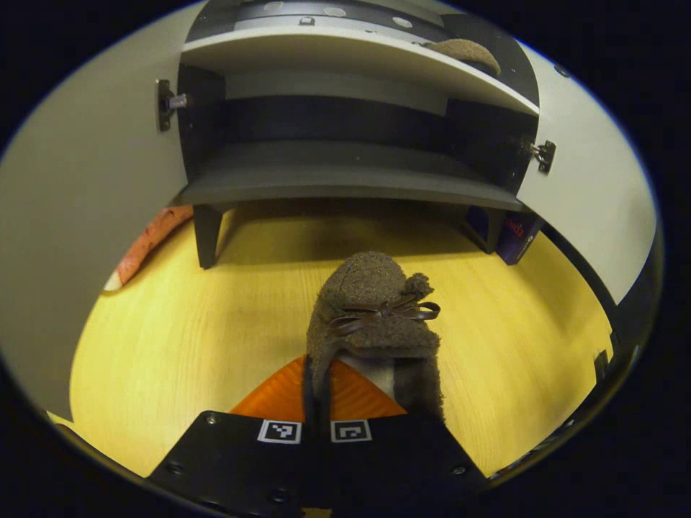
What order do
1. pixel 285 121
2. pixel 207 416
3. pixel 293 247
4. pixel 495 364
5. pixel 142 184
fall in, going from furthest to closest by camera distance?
pixel 285 121 → pixel 293 247 → pixel 495 364 → pixel 142 184 → pixel 207 416

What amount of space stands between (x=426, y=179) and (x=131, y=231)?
28.8 cm

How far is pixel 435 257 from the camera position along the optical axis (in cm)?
32.3

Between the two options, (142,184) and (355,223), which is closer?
(142,184)

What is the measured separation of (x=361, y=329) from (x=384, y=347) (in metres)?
0.02

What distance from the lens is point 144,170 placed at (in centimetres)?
9.8

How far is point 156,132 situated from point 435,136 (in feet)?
1.68

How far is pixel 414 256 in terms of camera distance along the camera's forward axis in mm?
319

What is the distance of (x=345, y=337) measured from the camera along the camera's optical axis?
0.399 feet

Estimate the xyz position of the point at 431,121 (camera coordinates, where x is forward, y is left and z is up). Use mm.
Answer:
(393, -200, 339)

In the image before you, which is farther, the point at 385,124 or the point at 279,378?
the point at 385,124

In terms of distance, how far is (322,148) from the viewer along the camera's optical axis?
30.6 centimetres

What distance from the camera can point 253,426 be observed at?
0.179ft

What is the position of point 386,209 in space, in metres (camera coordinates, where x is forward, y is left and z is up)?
(0.409, -0.077, 0.102)

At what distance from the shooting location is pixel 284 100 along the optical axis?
31.5cm

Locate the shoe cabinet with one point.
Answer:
[332, 179]

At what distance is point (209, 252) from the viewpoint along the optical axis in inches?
9.76

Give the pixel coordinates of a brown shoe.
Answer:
(371, 316)

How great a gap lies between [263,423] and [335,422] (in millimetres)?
26
